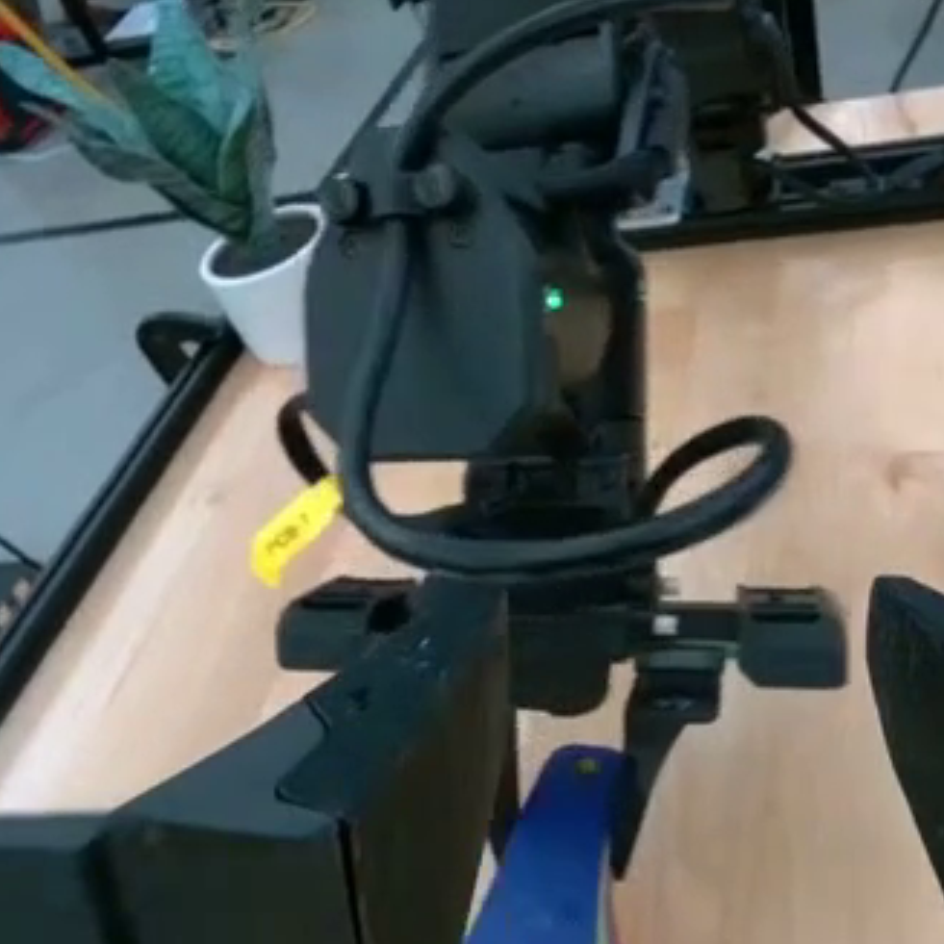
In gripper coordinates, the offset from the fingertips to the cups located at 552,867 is 2.8 centimetres to the left, 17.3 centimetres down and 14.8 centimetres forward.
